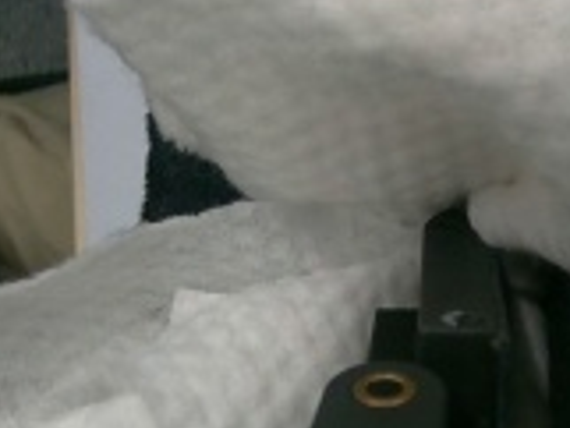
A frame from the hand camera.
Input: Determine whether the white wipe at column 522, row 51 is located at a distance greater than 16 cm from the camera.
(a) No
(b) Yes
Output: (a) No
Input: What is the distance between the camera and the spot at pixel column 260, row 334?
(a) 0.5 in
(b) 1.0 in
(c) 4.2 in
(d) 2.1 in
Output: (c) 4.2 in
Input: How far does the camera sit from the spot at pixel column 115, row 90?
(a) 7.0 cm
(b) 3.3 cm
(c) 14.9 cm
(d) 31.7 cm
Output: (d) 31.7 cm
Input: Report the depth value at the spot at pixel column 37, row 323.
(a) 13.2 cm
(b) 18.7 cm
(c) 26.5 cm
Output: (a) 13.2 cm
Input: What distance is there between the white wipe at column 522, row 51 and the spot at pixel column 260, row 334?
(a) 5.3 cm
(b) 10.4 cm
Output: (a) 5.3 cm
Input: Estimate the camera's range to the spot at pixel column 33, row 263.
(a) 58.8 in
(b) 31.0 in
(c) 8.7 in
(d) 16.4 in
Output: (d) 16.4 in
